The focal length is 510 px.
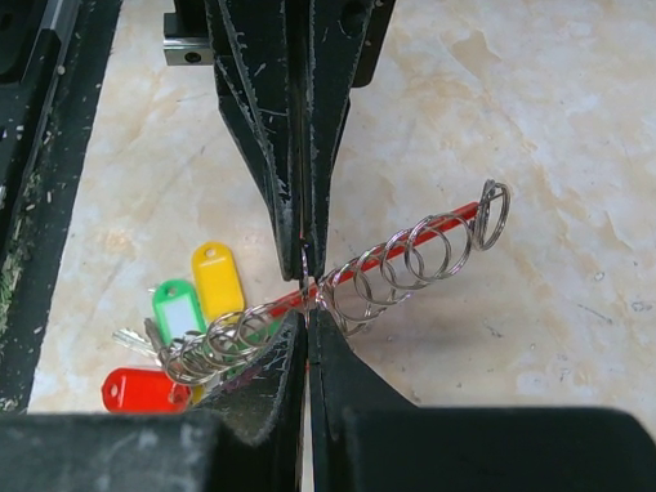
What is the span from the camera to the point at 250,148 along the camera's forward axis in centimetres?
17.9

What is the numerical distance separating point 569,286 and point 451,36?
18.5cm

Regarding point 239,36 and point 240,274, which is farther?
point 240,274

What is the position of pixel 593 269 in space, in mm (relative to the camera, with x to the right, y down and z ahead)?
(144, 13, 272)

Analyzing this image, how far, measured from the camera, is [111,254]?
0.894ft

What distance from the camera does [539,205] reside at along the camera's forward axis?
0.289 meters

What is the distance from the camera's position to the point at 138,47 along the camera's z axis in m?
0.337

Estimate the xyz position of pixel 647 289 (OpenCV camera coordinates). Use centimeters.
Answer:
(17.1, 2.3, 26.8)

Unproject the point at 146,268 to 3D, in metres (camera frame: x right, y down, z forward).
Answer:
(-0.097, 0.012, 0.269)

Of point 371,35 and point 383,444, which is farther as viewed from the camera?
point 371,35

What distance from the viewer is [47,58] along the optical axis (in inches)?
13.07

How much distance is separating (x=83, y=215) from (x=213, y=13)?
0.174 meters

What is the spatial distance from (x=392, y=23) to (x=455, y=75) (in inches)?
2.36

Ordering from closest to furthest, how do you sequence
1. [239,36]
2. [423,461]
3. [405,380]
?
[423,461] → [239,36] → [405,380]

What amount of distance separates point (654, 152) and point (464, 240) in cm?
13.7

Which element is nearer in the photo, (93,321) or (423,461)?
(423,461)

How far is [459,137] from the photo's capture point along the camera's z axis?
0.308m

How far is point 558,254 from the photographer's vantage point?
0.276 metres

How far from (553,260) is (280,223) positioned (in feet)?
0.597

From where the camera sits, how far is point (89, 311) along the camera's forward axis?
0.259m

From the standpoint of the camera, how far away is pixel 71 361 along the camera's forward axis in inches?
9.76

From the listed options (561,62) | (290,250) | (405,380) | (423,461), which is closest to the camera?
(423,461)

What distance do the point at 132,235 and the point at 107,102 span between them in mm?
98
